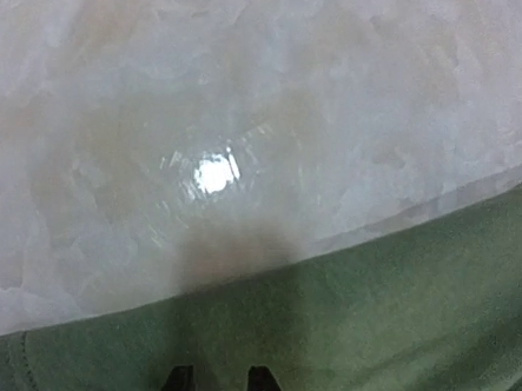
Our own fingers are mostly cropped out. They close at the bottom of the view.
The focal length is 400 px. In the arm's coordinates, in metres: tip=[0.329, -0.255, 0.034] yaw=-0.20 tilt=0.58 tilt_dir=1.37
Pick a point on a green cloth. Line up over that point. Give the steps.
Green cloth: pixel (433, 343)
Where the gripper would land: (221, 353)
Error right in the image ≈ 0.075 m
Error up in the image ≈ -0.001 m
Image right, in the arm's axes = (cos(yaw), sin(yaw)) = (cos(-0.20), sin(-0.20)) = (0.980, -0.199)
Image up, in the arm's axes = (-sin(yaw), cos(yaw)) = (0.199, 0.980)
Move = error right × image right + error up × image up = 0.075 × (0.980, -0.199) + (-0.001) × (0.199, 0.980) = (0.073, -0.016) m
Target = tip + move = (0.329, -0.255) + (0.073, -0.016) = (0.402, -0.271) m
Length of the move = √(0.073² + (-0.016)²) = 0.075 m
Lined up before the move (within 0.02 m)? 0.075 ≥ 0.02, so no
